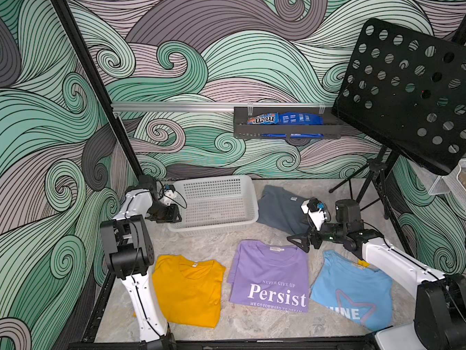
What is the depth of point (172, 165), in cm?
119.2
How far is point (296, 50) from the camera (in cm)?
83.5
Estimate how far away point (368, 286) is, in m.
0.883
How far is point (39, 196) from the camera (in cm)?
66.9
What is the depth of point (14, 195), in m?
0.596
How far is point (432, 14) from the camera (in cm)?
74.6
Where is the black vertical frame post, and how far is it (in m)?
(75, 29), 0.765 m
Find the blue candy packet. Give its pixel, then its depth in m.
(294, 118), 0.936 m
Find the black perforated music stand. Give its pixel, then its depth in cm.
(412, 92), 66.0 cm
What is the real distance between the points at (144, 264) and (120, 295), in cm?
40.0
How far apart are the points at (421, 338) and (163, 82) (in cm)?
105.0
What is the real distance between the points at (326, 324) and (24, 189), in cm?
93.7
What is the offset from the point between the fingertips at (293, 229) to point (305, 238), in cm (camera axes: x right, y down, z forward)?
2.1, 1.5, -10.3
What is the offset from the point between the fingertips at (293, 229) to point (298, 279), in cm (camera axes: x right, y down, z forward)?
2.8, 18.7, 5.6
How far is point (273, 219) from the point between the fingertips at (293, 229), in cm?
21.0
